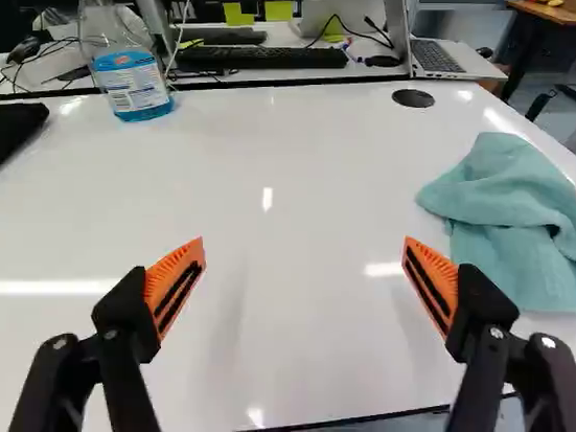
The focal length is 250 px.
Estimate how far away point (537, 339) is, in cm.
10.3
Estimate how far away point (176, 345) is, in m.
0.209
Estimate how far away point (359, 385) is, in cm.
19.2
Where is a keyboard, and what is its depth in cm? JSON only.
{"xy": [199, 58], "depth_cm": 63.6}
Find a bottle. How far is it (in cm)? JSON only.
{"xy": [117, 52], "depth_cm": 38.1}
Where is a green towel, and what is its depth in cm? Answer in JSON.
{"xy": [522, 223], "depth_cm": 24.2}
